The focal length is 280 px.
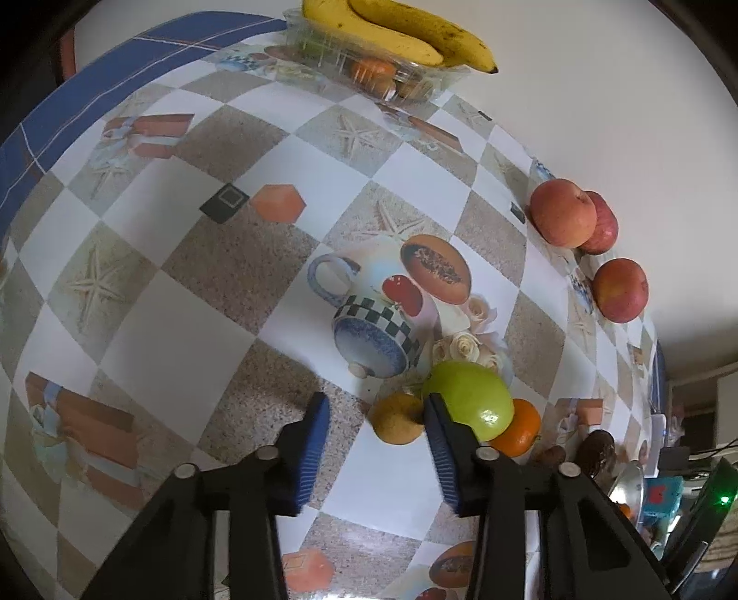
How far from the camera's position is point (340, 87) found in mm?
189

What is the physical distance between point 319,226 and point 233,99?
144 millimetres

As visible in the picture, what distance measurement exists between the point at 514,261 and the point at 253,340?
0.19m

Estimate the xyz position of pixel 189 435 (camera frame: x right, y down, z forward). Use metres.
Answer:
(-0.083, 0.050, 0.101)

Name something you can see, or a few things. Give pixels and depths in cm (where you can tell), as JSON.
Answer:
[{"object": "clear plastic tray", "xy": [392, 83]}, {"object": "mandarin", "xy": [518, 426], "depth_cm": 13.3}, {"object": "plain cream wall", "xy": [599, 93]}, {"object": "smooth green apple", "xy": [470, 399], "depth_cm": 12.2}]

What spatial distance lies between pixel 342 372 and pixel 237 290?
0.215 feet

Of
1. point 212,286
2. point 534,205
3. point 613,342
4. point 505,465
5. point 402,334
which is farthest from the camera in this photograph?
point 613,342

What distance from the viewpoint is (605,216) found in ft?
0.72

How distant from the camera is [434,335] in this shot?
16.0cm

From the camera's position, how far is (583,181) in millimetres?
276

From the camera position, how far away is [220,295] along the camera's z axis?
122mm

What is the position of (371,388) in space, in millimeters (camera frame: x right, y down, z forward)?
(-1, 32, 140)

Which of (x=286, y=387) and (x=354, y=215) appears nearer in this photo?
(x=286, y=387)

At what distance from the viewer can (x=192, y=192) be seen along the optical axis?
125 mm

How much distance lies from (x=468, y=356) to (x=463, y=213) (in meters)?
0.10

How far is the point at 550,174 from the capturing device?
0.29 meters

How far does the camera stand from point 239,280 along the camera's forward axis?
127 mm

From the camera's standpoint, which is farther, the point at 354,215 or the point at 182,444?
the point at 354,215
